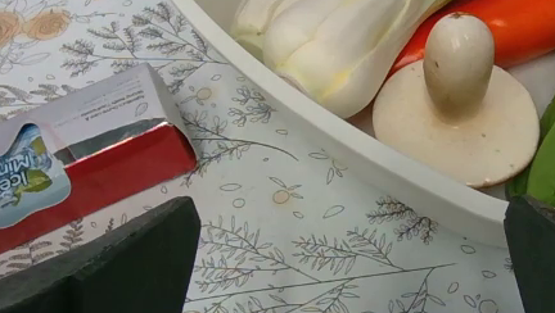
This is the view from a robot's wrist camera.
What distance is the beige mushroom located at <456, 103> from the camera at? 23.7 centimetres
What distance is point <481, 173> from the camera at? 23.7 centimetres
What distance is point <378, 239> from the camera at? 27.1 centimetres
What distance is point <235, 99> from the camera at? 33.8 centimetres
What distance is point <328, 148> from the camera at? 25.4 centimetres
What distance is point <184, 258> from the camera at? 14.4 centimetres
